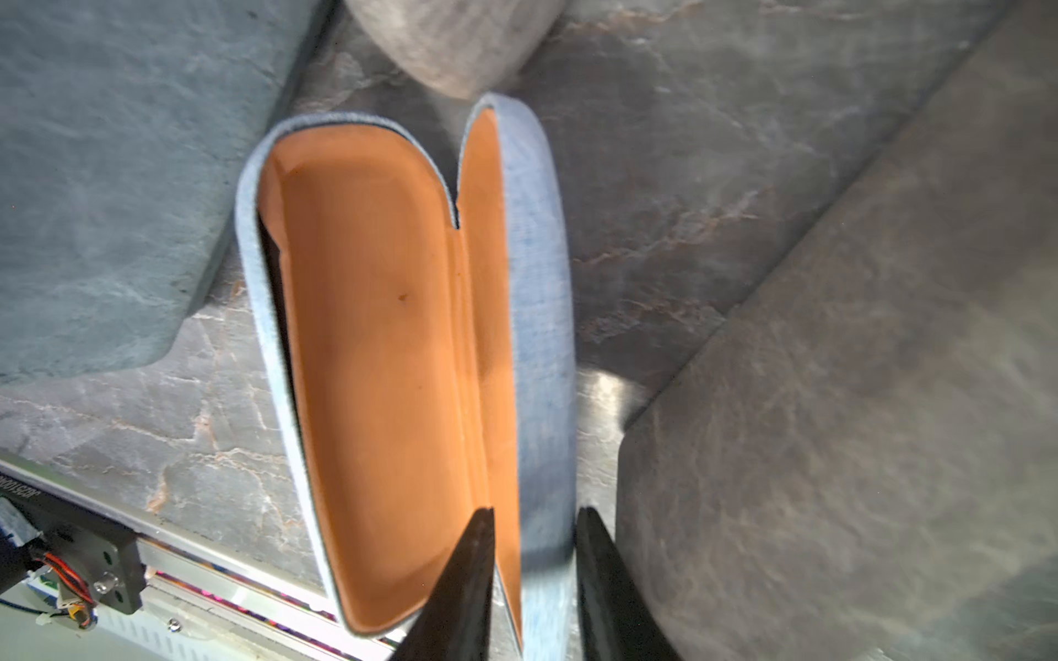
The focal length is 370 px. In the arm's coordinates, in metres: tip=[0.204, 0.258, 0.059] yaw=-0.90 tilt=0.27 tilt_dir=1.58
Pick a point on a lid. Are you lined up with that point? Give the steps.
Lid: at (413, 304)
Spot straight below the gripper: (532, 533)
Offset right in the image ≈ -0.045 m
Offset up in the image ≈ 0.046 m
Image right, in the arm's axes = (cos(yaw), sin(yaw)) = (cos(-0.90), sin(-0.90)) = (0.622, -0.783)
Image up, in the arm's axes = (-sin(yaw), cos(yaw)) = (0.783, 0.622)
Move = offset right × image right + offset up × image up = -0.045 × (0.622, -0.783) + 0.046 × (0.783, 0.622) = (0.008, 0.064) m
Target = tip + move = (0.204, 0.258) + (0.008, 0.064) = (0.212, 0.322) m
Distance to move = √(0.008² + 0.064²) = 0.064 m
Lined up (within 0.02 m)? 0.064 ≥ 0.02, so no
